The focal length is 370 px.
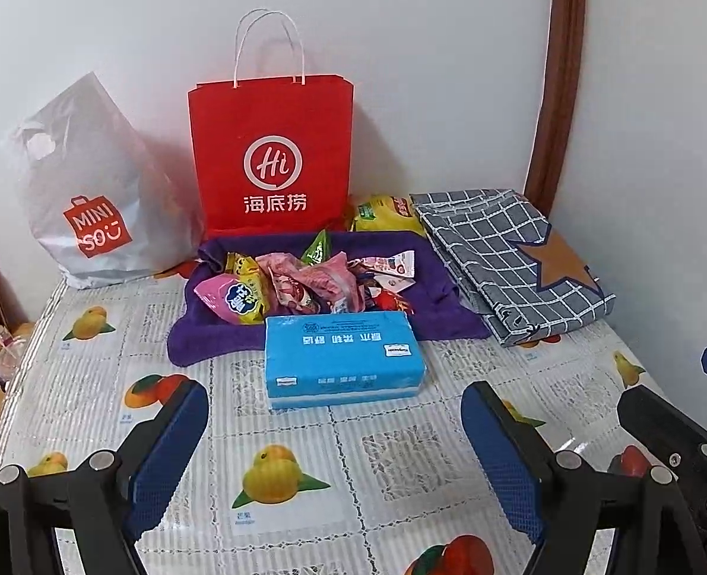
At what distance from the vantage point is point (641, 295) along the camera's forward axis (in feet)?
1.70

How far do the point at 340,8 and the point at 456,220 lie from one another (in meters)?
0.42

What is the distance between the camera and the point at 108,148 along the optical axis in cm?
35.9

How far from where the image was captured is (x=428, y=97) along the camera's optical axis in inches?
23.62

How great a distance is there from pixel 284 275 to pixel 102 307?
0.920 ft

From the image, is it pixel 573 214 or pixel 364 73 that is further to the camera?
pixel 573 214

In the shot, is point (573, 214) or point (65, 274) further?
point (573, 214)

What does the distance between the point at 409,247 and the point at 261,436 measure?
37.4 cm

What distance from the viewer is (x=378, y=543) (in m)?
0.25

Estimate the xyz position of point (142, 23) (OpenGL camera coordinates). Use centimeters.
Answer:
(-32.7, 42.1, -39.2)

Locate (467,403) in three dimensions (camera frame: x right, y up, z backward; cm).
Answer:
(3.7, -3.7, -11.0)

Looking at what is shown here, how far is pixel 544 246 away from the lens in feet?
1.93

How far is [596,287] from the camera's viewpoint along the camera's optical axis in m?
0.50

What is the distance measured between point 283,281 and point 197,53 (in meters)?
0.40

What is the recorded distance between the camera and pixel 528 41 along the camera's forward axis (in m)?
0.56

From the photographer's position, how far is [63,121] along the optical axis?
11.51 inches

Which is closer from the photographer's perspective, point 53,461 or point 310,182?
point 53,461

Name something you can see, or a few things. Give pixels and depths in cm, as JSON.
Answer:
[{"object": "green triangular packet", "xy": [319, 247], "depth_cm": 49.9}, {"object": "pink pouch", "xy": [229, 299], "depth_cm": 40.1}, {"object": "yellow bag", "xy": [384, 213], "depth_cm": 61.8}, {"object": "fruit-print tablecloth", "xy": [342, 474], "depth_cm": 30.1}, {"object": "purple towel", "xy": [199, 344], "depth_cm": 38.5}, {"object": "red paper bag", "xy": [273, 154], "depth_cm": 48.2}]
